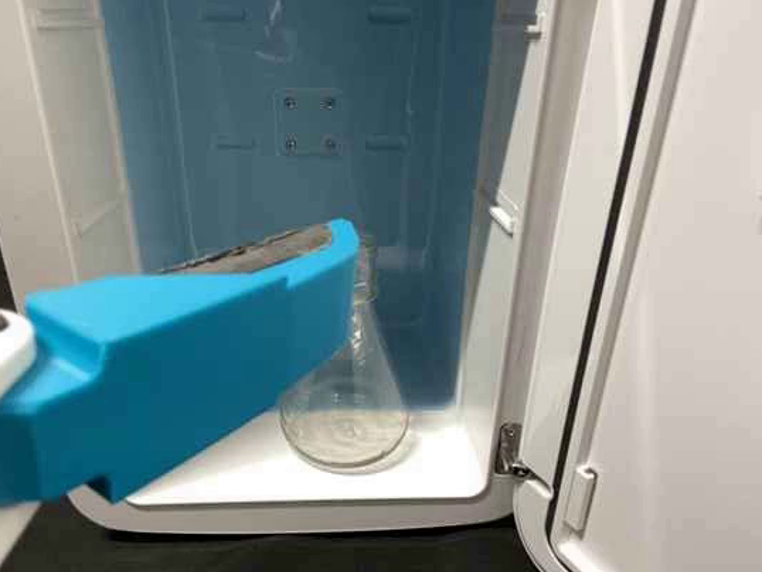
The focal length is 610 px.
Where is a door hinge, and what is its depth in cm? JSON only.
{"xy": [510, 463], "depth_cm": 34.0}
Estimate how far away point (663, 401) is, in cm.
25.3
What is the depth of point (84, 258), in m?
0.306
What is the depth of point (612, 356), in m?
0.271
